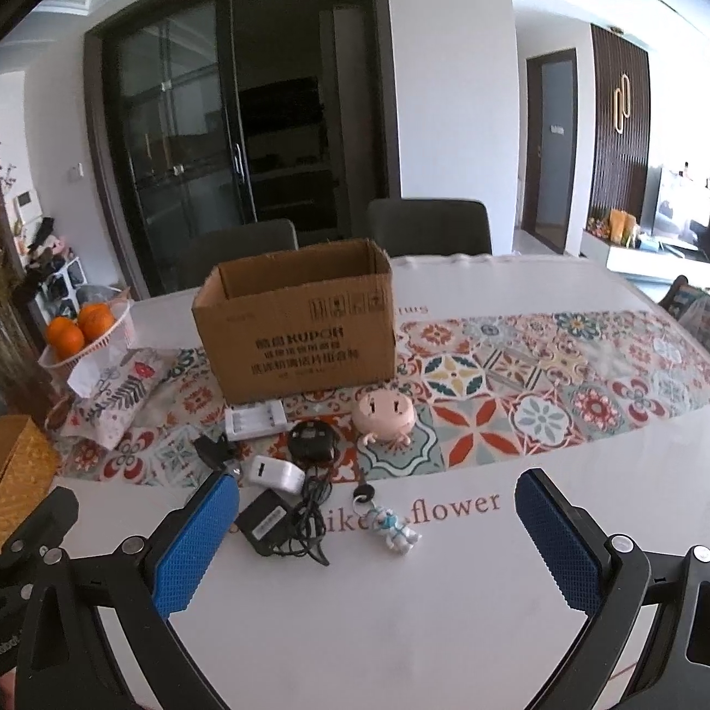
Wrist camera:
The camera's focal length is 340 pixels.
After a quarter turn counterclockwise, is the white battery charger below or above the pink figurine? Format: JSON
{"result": "below"}
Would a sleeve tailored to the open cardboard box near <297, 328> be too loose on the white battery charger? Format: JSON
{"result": "yes"}
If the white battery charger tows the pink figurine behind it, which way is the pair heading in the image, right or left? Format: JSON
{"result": "left"}
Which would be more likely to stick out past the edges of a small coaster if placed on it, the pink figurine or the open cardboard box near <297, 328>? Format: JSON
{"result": "the open cardboard box"}
